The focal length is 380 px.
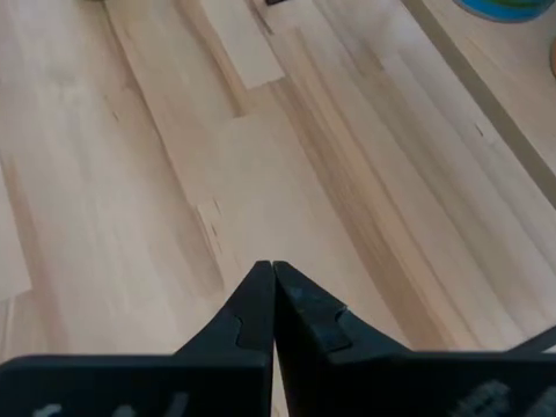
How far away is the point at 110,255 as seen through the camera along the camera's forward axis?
0.291 m

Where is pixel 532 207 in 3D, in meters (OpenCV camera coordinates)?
(0.223, 0.000, 0.355)

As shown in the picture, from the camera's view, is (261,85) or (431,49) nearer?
(261,85)

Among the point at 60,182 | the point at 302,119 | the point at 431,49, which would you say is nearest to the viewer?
the point at 60,182

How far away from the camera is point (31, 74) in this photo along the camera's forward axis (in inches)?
13.33

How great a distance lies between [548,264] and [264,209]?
24.4 cm

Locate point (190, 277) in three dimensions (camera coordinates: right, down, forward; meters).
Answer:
(-0.070, 0.055, 0.293)

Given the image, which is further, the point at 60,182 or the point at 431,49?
the point at 431,49

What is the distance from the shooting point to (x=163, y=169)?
0.322m

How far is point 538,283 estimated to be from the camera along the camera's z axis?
13.13 inches

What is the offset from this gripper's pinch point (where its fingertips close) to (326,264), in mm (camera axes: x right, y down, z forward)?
(39, 26, 203)

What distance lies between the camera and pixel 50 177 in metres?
0.306

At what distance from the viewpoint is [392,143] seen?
360 mm

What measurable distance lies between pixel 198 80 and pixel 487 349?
0.338 metres

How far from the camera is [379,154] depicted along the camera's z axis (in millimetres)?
354

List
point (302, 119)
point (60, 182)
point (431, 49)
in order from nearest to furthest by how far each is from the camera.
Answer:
point (60, 182) < point (302, 119) < point (431, 49)

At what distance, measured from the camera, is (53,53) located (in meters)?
0.350

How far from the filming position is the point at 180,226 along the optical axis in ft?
1.005

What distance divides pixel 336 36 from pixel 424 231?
8.51 inches

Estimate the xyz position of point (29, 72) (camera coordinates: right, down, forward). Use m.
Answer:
(-0.238, -0.131, 0.339)

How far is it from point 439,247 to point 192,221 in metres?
0.208

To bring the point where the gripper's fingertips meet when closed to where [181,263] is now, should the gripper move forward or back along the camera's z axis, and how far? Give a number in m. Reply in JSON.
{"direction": "forward", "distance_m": 0.187}

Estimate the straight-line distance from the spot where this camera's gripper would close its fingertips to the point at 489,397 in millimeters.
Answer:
74

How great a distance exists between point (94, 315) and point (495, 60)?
30.7 cm

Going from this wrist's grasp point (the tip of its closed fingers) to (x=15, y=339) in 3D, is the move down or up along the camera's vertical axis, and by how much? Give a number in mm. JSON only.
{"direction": "down", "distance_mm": 79}

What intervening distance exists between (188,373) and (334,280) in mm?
281

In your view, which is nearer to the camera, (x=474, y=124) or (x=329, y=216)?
(x=329, y=216)
